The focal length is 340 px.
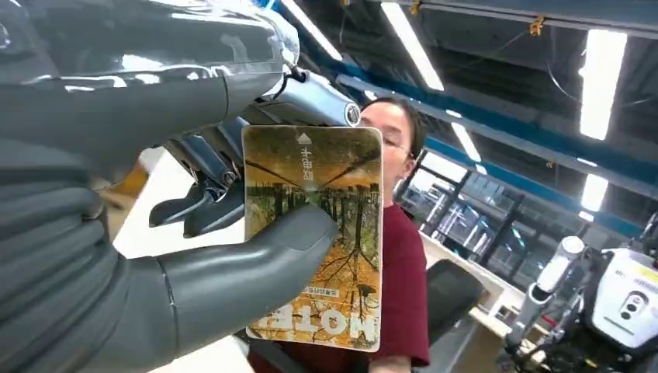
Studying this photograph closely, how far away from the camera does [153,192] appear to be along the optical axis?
38.1 centimetres

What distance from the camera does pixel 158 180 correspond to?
38.1 centimetres
